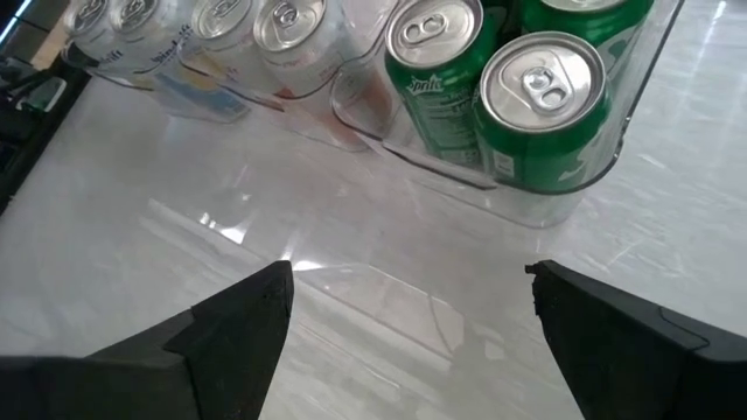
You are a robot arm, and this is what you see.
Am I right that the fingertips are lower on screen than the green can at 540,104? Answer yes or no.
yes
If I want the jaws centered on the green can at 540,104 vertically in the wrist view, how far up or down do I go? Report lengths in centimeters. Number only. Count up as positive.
+4.0
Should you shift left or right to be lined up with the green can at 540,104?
right
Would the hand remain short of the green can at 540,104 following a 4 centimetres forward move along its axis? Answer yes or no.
yes
